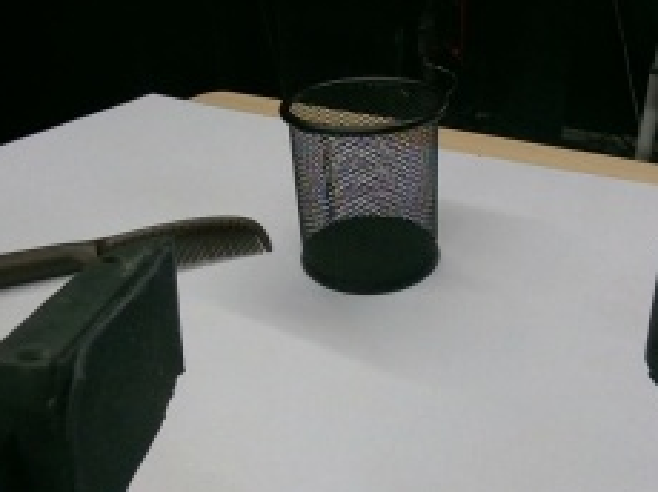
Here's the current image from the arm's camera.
[request] Along the viewing direction, how far away is the cup at (370, 150)? (in centimeters) Roughly is fine.
[reply] 30
[request] In the real world, how wide is the cup at (370, 150)? (in centimeters) Roughly is fine.
[reply] 8
[request] Okay, and how long is the cup at (370, 150)? (in centimeters) Roughly is fine.
[reply] 13
